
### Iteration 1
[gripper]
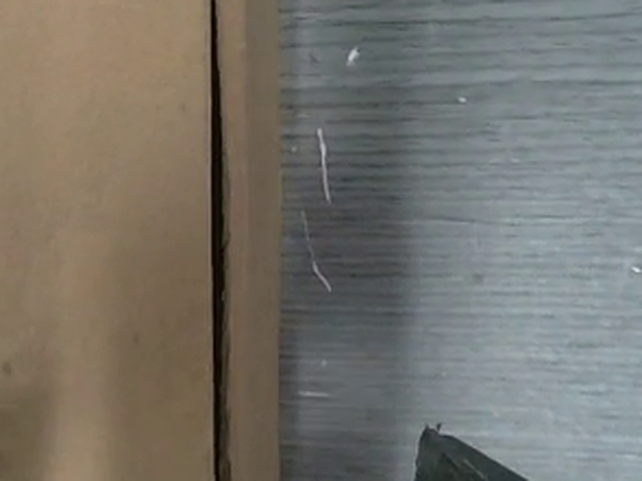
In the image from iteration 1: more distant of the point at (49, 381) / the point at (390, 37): the point at (390, 37)

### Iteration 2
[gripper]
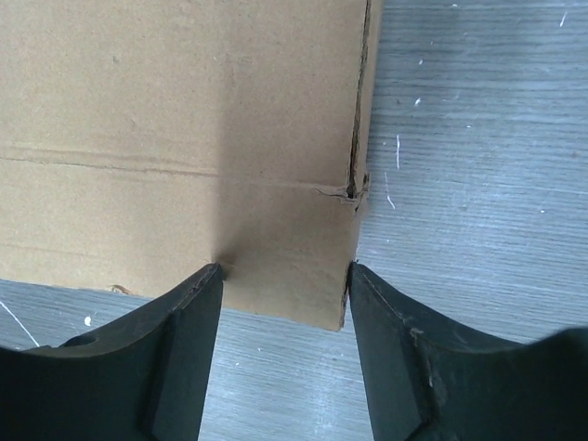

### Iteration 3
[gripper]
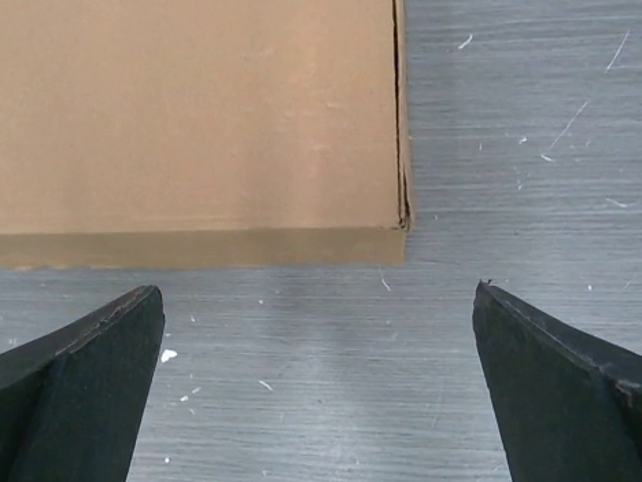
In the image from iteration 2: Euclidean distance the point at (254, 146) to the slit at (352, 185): 39 mm
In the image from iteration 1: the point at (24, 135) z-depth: 146 mm
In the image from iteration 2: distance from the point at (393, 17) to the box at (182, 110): 105 mm
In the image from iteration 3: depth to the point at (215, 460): 328 mm
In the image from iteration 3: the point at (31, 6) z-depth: 303 mm
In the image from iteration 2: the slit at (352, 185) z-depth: 132 mm
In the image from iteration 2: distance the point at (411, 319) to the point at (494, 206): 125 mm
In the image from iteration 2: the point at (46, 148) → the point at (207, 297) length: 98 mm
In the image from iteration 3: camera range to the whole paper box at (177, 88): 290 mm
